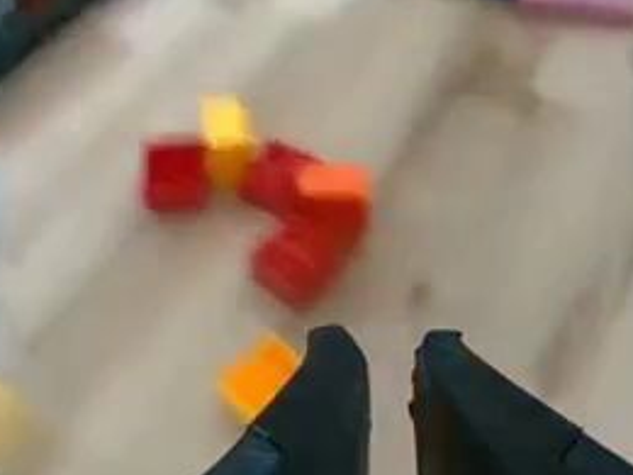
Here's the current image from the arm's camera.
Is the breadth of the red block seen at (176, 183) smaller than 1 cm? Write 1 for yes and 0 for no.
0
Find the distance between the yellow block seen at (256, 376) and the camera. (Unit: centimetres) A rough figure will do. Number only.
32
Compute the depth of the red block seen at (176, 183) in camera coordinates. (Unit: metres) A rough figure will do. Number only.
0.39
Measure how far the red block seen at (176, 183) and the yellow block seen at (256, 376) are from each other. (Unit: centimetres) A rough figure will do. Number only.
11
